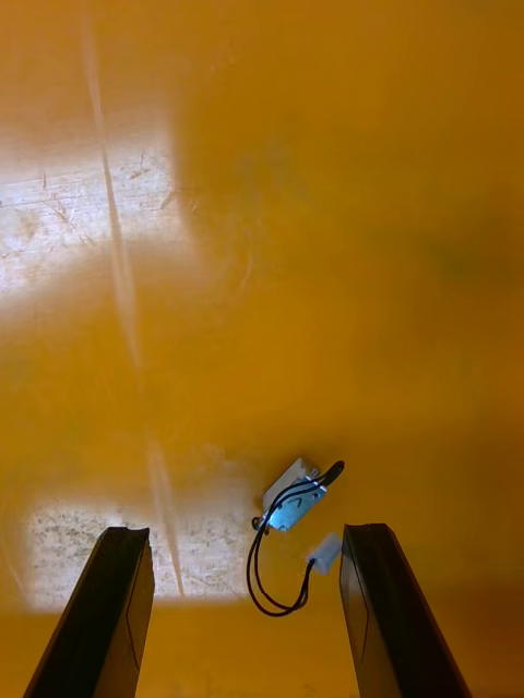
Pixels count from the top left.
Out of the surface at [76, 528] and the surface at [31, 179], closest to the camera is the surface at [31, 179].
From the viewpoint of this photo, the surface at [40, 513] is 14.9 cm away.
The photo places the surface at [180, 576] at a depth of 15.4 cm.
In camera coordinates, the surface at [337, 343] has a depth of 13.1 cm.
The range from the camera to the surface at [59, 613] is 16.0 cm.
Looking through the camera, the surface at [111, 630] is about 7.3 cm away.
